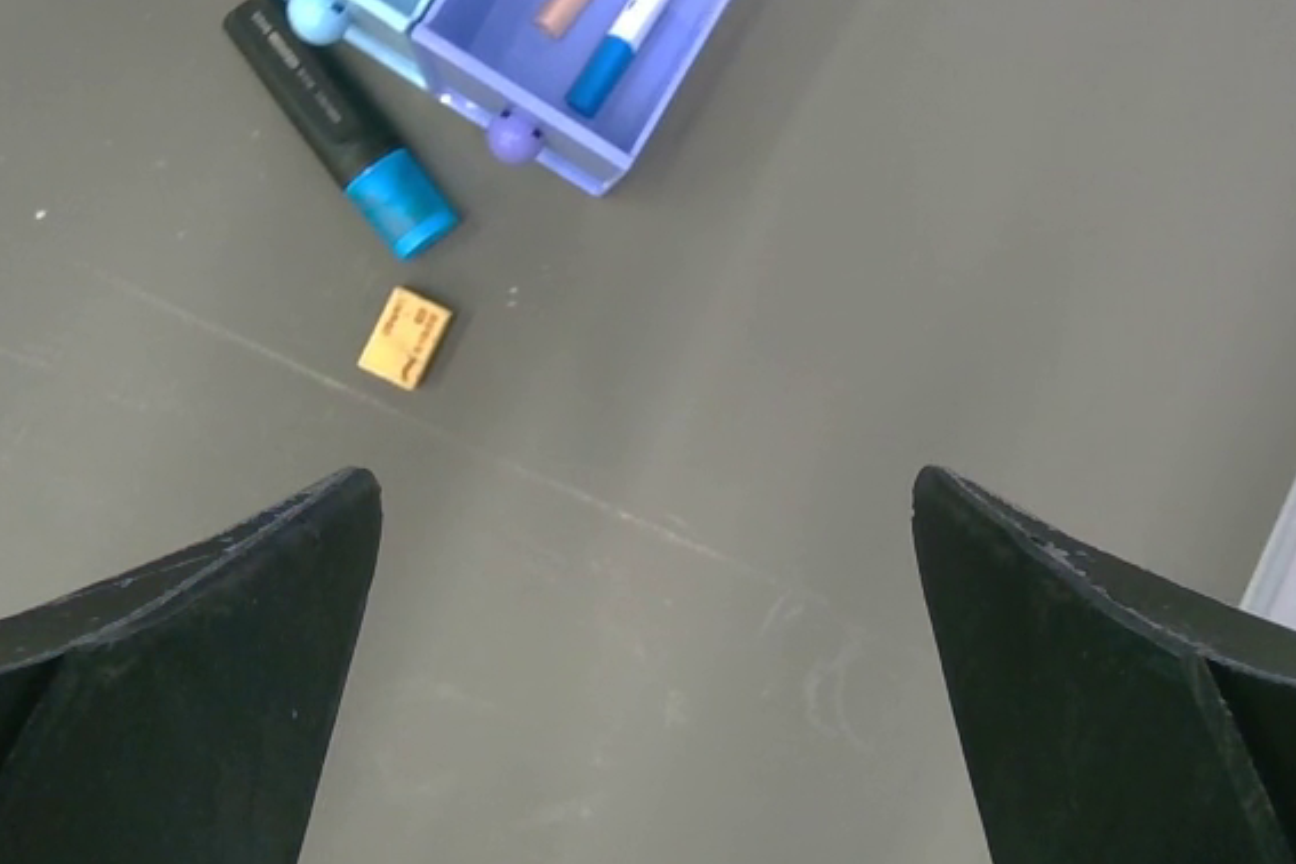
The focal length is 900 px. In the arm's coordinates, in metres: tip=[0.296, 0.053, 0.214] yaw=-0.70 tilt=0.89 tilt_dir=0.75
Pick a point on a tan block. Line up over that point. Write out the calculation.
Tan block: pixel (405, 337)
Where the gripper would land: (573, 419)
Gap right in the picture ≈ -0.061 m
Gap up in the picture ≈ 0.031 m
Picture right, in the arm's axes = (cos(yaw), sin(yaw)) = (cos(-0.70), sin(-0.70)) = (0.765, -0.644)
Picture up, in the arm's axes = (-sin(yaw), cos(yaw)) = (0.644, 0.765)
Move = gap right * picture right + gap up * picture up = -0.061 * (0.765, -0.644) + 0.031 * (0.644, 0.765) = (-0.027, 0.063) m
Goal = tip + move = (0.296, 0.053) + (-0.027, 0.063) = (0.269, 0.116) m
Distance to move = sqrt((-0.027)^2 + 0.063^2) = 0.069 m
Lined up to begin with (within 0.02 m)? 0.069 >= 0.02, so no
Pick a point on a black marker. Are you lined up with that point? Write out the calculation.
Black marker: pixel (344, 131)
Where the gripper would land: (573, 419)
Gap right in the picture ≈ -0.083 m
Gap up in the picture ≈ 0.104 m
Picture right, in the arm's axes = (cos(yaw), sin(yaw)) = (cos(-0.70), sin(-0.70)) = (0.765, -0.644)
Picture up, in the arm's axes = (-sin(yaw), cos(yaw)) = (0.644, 0.765)
Move = gap right * picture right + gap up * picture up = -0.083 * (0.765, -0.644) + 0.104 * (0.644, 0.765) = (0.003, 0.133) m
Goal = tip + move = (0.296, 0.053) + (0.003, 0.133) = (0.299, 0.186) m
Distance to move = sqrt(0.003^2 + 0.133^2) = 0.133 m
Lined up (within 0.02 m)? 0.133 >= 0.02, so no
